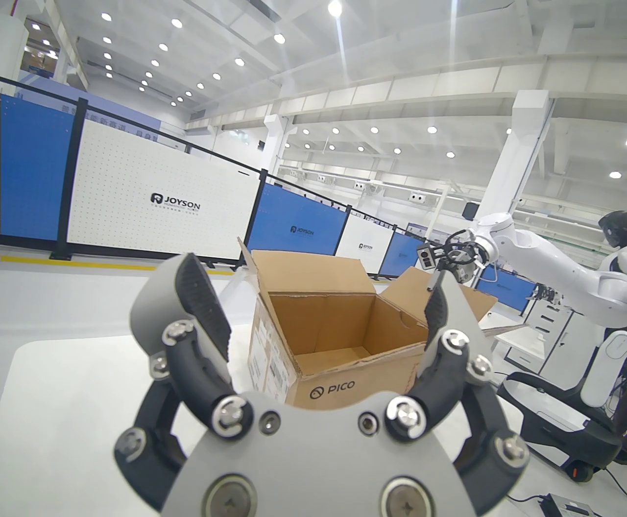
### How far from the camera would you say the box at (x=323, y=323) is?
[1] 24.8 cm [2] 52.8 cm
2

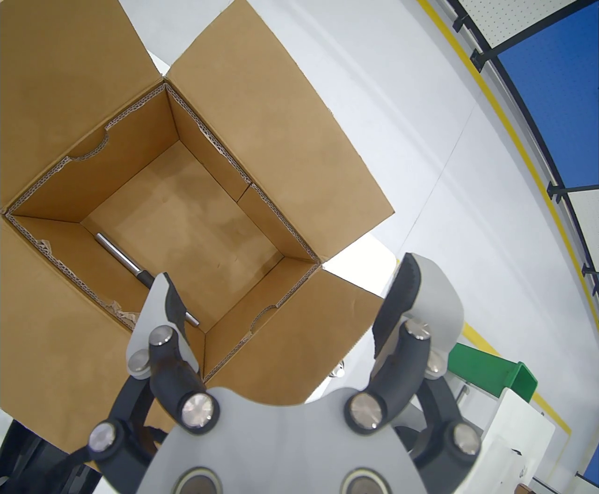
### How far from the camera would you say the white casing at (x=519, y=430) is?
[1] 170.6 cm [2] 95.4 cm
2

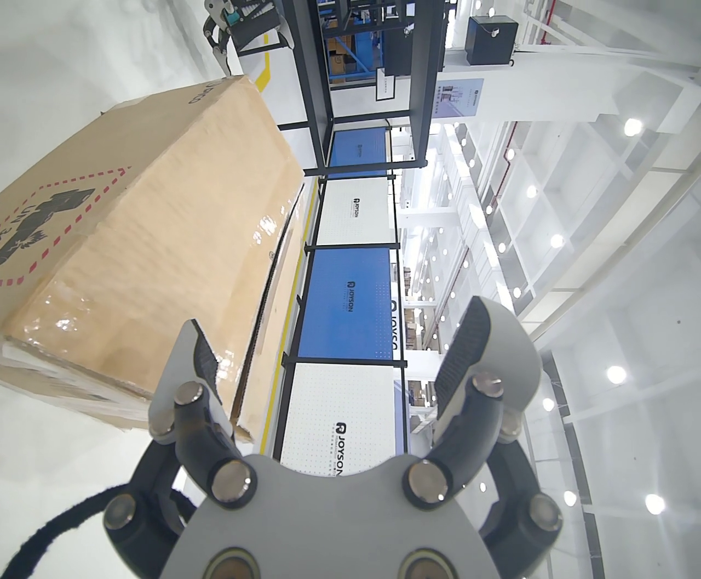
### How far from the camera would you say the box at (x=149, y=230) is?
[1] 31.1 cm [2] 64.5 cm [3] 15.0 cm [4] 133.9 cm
3

